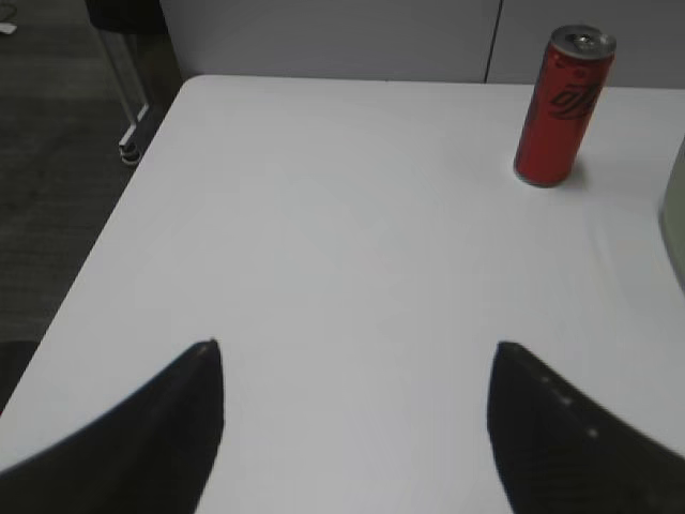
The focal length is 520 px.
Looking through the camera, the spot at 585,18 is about 58.8 cm away.
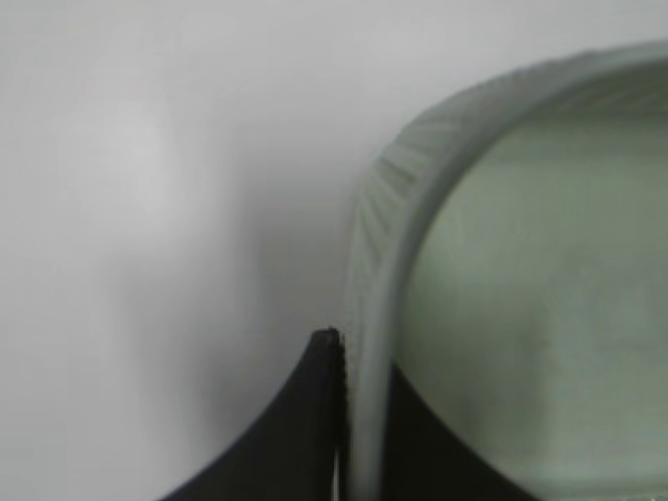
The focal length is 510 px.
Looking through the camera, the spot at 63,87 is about 20.0 cm away.
